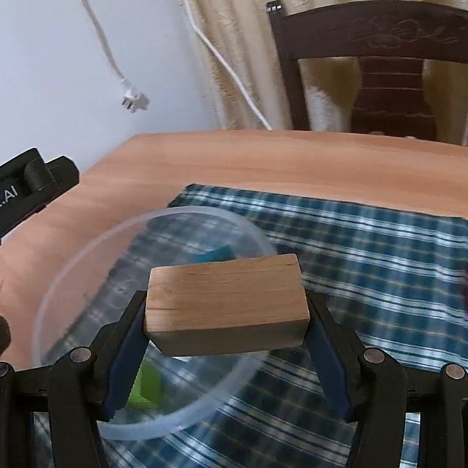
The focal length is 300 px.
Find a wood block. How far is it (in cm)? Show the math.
Pixel: (244, 304)
Edges: (145, 315), (306, 299)
Size in pixels = √((306 - 145)² + (315 - 299)²) = 162 px
Real size ≈ 5.8 cm
Depth = focal length · real size / size in pixels = 300 · 5.8 / 162 = 10.7 cm
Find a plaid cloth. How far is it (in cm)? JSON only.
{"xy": [394, 272], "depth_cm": 20.5}
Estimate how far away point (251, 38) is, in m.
0.64
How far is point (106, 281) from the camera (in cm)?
28.6
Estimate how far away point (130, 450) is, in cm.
14.4
